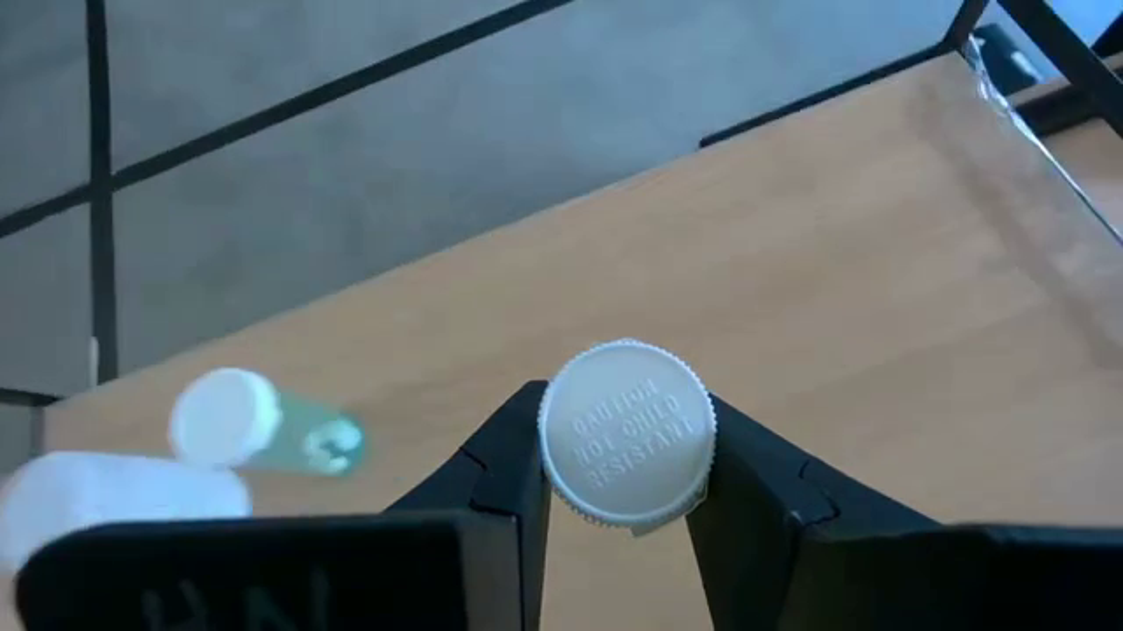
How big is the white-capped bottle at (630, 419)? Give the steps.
Physical size ≈ 2.7 cm
Edge pixels: (601, 522), (651, 345)
Size in pixels = √((651 - 601)² + (522 - 345)²) = 184 px
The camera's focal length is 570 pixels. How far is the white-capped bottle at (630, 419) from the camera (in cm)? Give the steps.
Distance = focal length × physical size / size in pixels = 570 × 2.7 / 184 = 8.4 cm
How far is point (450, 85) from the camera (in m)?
1.587
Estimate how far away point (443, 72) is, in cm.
160.7
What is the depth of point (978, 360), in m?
0.184
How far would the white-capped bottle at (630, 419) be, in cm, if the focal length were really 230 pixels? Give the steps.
Distance = focal length × physical size / size in pixels = 230 × 2.7 / 184 = 3.4 cm
